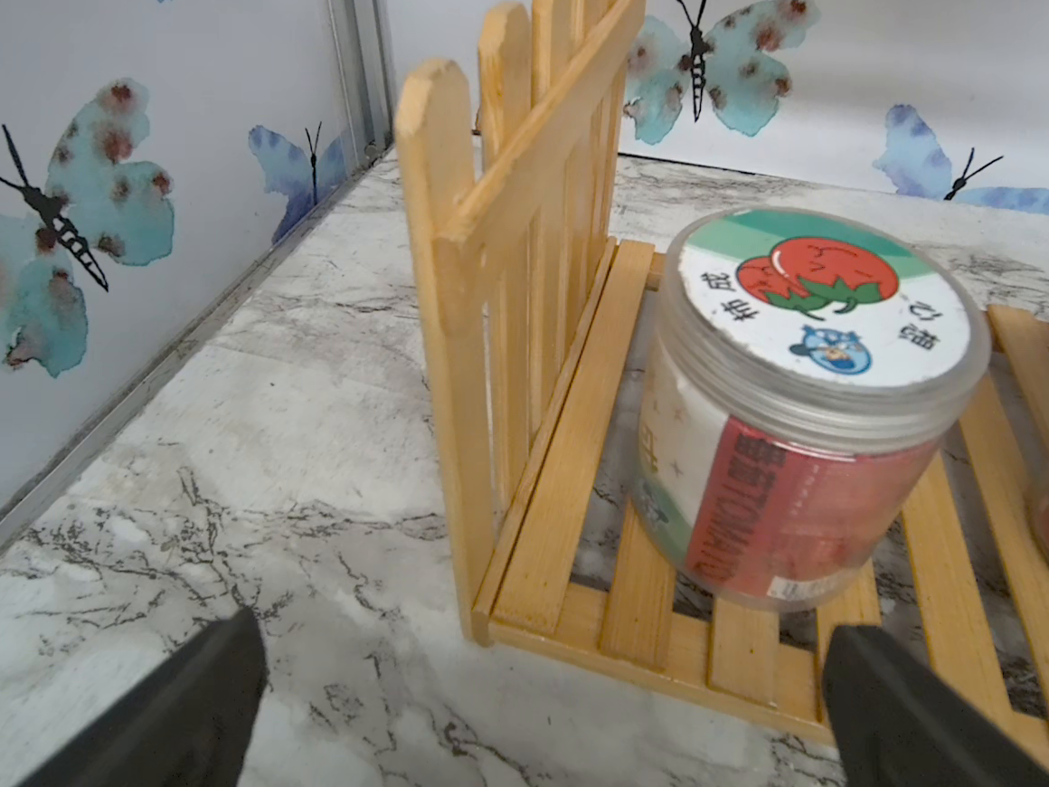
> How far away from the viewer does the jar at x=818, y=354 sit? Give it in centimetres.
14.3 centimeters
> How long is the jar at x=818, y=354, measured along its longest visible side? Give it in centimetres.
11.2 centimeters
